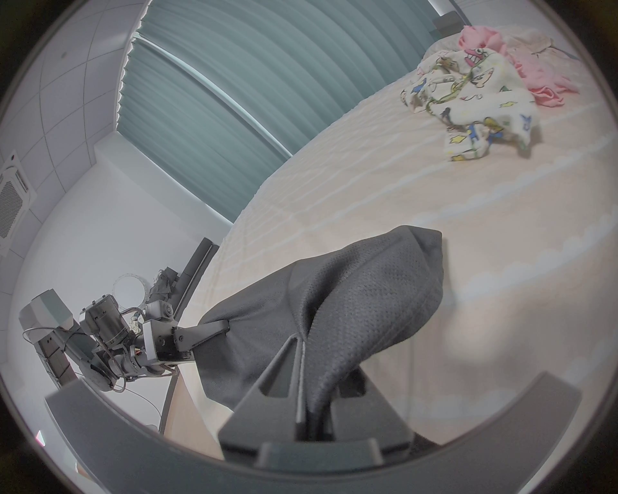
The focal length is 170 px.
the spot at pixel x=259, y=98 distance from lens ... 1.109 m
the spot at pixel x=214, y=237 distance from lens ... 2.287 m
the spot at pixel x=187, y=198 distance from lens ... 2.076 m
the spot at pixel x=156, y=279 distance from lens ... 1.612 m
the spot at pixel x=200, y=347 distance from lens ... 0.145 m
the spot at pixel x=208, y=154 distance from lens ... 1.610 m
